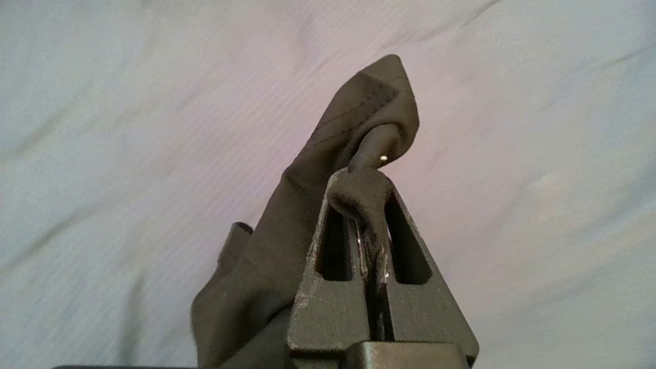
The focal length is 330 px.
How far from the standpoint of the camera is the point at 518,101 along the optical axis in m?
0.260

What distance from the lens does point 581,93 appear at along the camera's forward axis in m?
0.260

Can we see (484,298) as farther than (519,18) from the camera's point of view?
No

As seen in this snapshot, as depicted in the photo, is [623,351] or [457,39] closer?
[623,351]

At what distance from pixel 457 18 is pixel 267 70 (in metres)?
0.174

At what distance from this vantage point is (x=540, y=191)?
227mm

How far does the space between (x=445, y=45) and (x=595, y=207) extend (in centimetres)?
16.7

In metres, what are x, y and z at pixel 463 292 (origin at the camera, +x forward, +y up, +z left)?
(0.201, -0.065, -0.081)

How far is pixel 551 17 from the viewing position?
0.294 meters

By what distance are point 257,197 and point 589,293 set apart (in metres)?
0.218

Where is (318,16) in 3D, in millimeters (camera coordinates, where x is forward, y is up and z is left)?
(290, 150, 11)

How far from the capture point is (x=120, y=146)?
24.5 centimetres

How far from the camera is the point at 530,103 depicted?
0.847ft

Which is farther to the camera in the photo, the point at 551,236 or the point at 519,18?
the point at 519,18

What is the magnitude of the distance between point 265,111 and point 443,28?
17.2 cm

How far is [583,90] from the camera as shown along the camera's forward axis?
26.1 centimetres

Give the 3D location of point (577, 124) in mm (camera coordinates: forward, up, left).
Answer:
(248, 47, -188)

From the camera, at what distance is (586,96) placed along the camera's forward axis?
0.849 feet

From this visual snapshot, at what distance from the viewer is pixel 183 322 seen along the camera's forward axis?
0.660ft

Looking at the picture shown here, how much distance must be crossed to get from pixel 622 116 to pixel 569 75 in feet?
0.164

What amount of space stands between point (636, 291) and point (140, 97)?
36.4 centimetres
